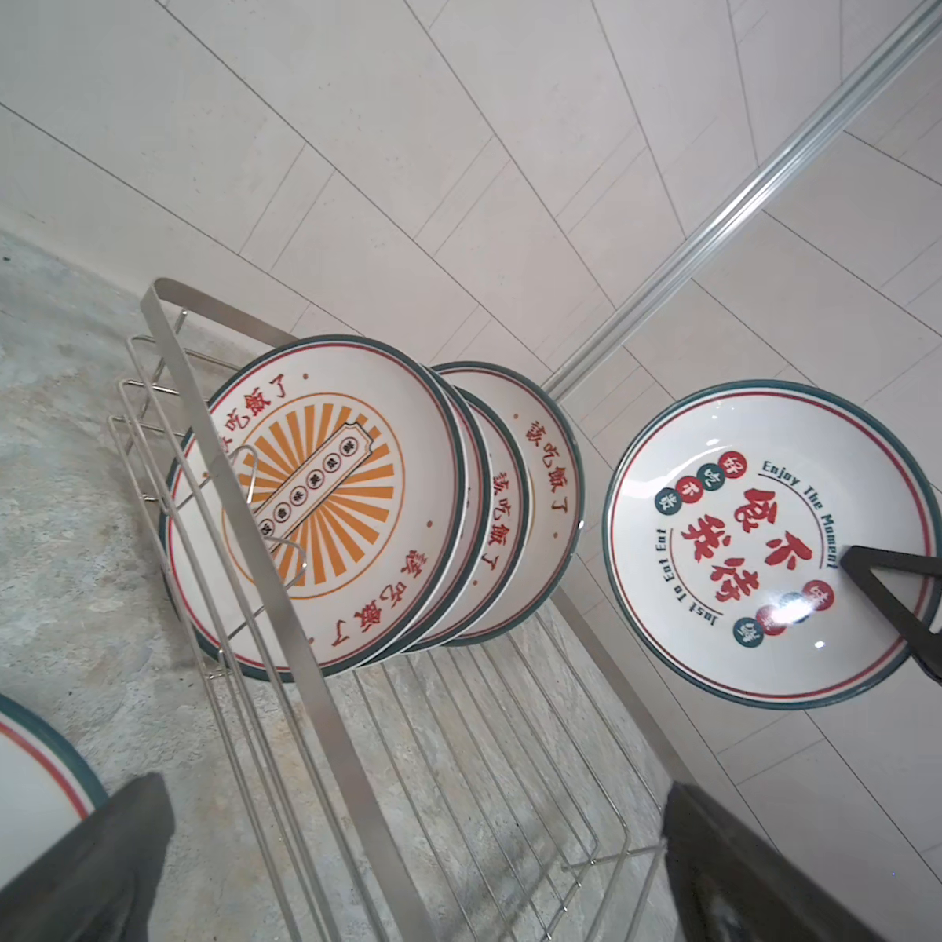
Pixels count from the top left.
the rack @ (480, 760) L/R of the gripper: right
the rack @ (480, 760) approach depth from the jaw tips: 22.1 cm
